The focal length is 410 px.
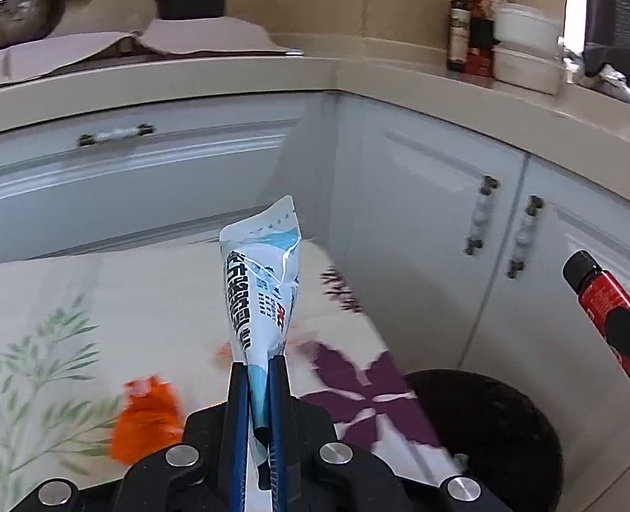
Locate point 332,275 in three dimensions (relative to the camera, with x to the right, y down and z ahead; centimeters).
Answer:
(1.7, 1.8, 39.2)

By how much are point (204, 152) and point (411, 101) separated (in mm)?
344

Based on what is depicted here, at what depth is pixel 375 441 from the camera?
0.757ft

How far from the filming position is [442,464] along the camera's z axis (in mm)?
218

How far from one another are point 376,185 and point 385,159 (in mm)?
54

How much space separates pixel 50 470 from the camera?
0.584 ft

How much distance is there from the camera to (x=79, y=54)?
1.633 feet

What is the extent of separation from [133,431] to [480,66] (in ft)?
3.290

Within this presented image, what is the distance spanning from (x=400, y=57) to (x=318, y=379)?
808mm

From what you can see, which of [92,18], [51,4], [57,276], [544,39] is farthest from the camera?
[92,18]

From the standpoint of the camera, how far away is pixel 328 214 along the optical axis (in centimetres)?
87.4

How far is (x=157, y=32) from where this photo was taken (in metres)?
0.659

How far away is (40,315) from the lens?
295 millimetres

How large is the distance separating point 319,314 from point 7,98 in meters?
0.499

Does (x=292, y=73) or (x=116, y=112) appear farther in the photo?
(x=292, y=73)

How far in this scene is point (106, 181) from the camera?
57.2cm

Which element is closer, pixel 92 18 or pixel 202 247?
pixel 202 247

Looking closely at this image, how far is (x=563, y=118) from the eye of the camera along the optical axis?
38.7 centimetres

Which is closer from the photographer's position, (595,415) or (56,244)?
(595,415)

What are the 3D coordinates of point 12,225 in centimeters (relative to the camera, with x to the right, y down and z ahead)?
(-45.9, -5.2, 50.5)

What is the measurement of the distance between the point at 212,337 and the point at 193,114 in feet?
1.423

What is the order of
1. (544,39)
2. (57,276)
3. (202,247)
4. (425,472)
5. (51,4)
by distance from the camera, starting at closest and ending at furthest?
1. (425,472)
2. (57,276)
3. (202,247)
4. (51,4)
5. (544,39)

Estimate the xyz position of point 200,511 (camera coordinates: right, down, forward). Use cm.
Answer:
(-1.9, 4.6, 6.1)
